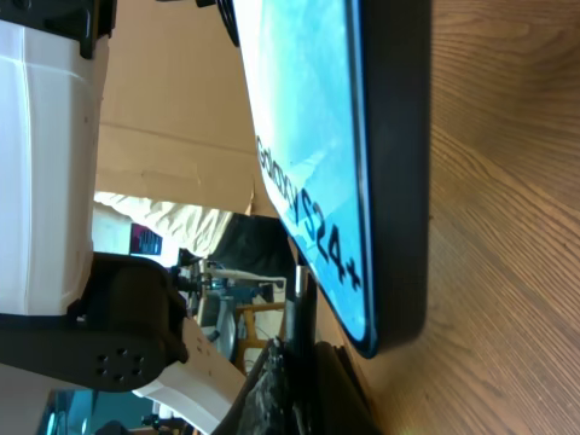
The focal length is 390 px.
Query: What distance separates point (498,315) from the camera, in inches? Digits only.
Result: 13.6
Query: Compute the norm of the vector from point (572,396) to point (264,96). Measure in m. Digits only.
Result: 0.322
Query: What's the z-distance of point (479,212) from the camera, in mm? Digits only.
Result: 383
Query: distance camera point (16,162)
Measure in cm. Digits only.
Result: 23.0
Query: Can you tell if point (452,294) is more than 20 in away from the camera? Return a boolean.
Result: False
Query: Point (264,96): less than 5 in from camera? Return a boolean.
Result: True
